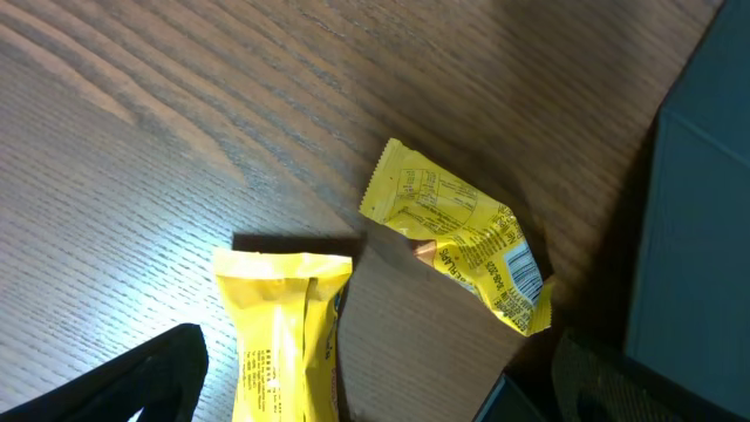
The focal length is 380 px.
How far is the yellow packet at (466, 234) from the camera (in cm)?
17.7
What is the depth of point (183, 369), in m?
0.09
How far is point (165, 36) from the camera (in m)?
0.18
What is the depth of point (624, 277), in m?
0.21
